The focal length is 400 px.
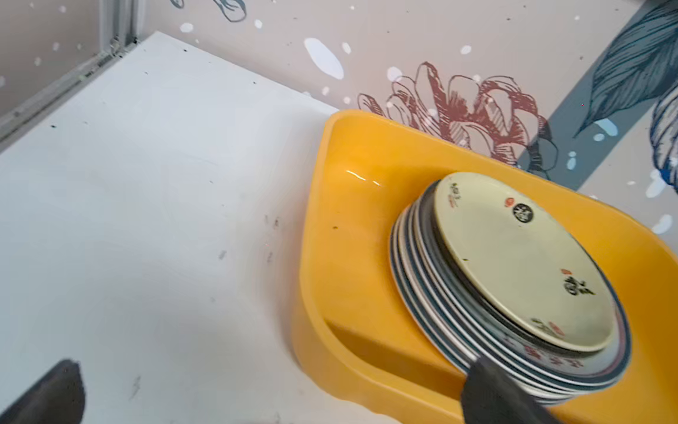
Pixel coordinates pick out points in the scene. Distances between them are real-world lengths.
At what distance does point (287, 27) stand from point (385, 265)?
29.4cm

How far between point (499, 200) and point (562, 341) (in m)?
0.128

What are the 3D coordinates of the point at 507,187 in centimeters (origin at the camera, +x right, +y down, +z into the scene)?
(15.5, -2.6, 40.9)

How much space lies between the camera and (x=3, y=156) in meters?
0.282

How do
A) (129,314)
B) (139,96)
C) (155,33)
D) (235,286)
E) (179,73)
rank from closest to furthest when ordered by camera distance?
1. (129,314)
2. (235,286)
3. (139,96)
4. (179,73)
5. (155,33)

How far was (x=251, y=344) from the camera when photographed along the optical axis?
286 mm

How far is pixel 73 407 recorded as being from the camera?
3.50 inches

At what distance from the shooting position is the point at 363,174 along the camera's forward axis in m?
0.428

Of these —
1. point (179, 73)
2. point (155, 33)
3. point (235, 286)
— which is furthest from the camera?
point (155, 33)

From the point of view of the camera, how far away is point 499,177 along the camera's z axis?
43.3 centimetres

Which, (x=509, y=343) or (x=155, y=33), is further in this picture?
(x=155, y=33)

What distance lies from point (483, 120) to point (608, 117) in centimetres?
13.2

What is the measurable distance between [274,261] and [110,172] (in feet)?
0.527

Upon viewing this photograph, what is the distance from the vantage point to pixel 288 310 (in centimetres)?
31.5

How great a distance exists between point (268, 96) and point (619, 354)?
0.391 metres

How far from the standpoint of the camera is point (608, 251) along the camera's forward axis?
471 millimetres

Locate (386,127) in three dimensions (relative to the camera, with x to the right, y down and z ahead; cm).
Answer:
(4.4, -8.1, 40.1)

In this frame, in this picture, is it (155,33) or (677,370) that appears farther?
(155,33)

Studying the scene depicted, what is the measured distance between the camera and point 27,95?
37.6 centimetres

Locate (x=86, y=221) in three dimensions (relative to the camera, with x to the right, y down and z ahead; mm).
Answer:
(-196, 8, 284)

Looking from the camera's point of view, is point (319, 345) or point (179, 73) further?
point (179, 73)

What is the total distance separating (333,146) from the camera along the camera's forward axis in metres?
0.392

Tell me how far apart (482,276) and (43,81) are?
1.575 ft
